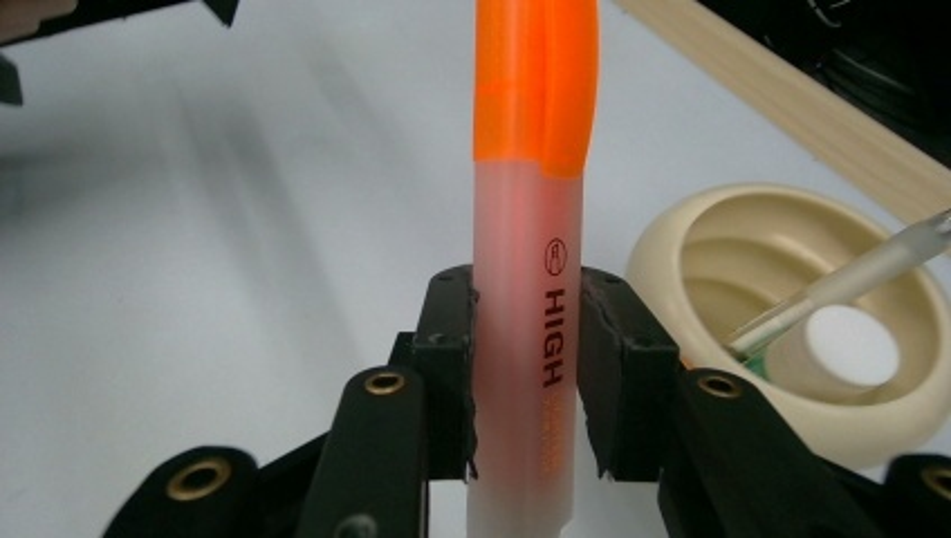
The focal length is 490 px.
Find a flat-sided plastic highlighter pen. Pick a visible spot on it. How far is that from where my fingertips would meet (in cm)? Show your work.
Where the fingertips would meet: at (513, 297), depth ≈ 11.2 cm
Flat-sided plastic highlighter pen: at (537, 34), depth ≈ 7.4 cm
Forward = object depth − fingertip depth = 7.4 − 11.2 = -3.8 cm
Right of the fingertips ≈ 0.1 cm
Down from the fingertips ≈ -4.2 cm
Distance = √(forward² + right² + down²) = √((-3.8)² + 0.1² + (-4.2)²) = 5.7 cm
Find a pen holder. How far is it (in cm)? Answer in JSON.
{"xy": [734, 249], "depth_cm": 20.3}
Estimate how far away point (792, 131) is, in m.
0.357
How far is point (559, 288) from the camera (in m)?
0.085
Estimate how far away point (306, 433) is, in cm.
22.8
